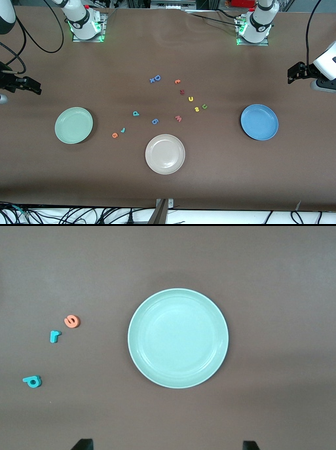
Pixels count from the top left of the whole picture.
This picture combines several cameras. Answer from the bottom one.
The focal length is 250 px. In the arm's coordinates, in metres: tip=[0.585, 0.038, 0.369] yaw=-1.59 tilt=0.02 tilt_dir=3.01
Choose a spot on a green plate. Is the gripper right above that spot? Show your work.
Green plate: pixel (177, 337)
Where the gripper would land: (180, 358)
Offset right in the image ≈ -0.005 m
Offset up in the image ≈ 0.044 m
Image right, in the arm's axes = (cos(yaw), sin(yaw)) = (cos(-1.59), sin(-1.59)) = (-0.019, -1.000)
Image up, in the arm's axes = (-sin(yaw), cos(yaw)) = (1.000, -0.019)
Move = offset right * image right + offset up * image up = -0.005 * (-0.019, -1.000) + 0.044 * (1.000, -0.019) = (0.044, 0.004) m
Goal = tip + move = (0.585, 0.038) + (0.044, 0.004) = (0.629, 0.042) m
Distance to move = sqrt(0.044^2 + 0.004^2) = 0.044 m
Lined up (within 0.02 m)? 0.044 >= 0.02, so no
